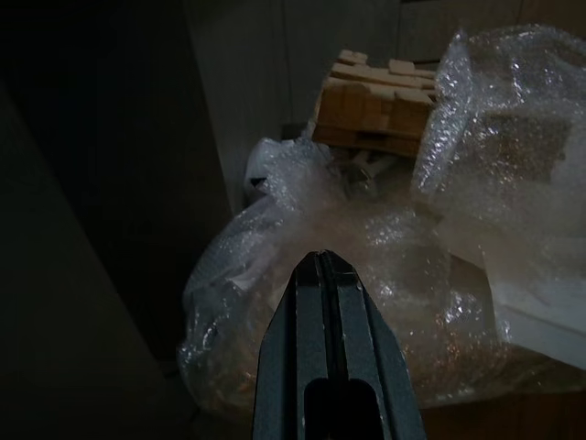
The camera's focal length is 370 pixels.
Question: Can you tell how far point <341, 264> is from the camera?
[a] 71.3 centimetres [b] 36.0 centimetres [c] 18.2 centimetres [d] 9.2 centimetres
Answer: d

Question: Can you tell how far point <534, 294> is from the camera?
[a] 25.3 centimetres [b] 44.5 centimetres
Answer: b

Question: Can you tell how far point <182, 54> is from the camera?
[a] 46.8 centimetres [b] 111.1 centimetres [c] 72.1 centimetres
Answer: a

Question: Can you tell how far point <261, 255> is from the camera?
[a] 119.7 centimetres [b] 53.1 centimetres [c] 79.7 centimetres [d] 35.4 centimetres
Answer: b

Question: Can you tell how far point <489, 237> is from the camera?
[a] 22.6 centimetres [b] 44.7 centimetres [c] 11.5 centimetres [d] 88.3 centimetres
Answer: b

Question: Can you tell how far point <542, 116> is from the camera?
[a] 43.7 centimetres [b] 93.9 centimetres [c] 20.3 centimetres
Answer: a

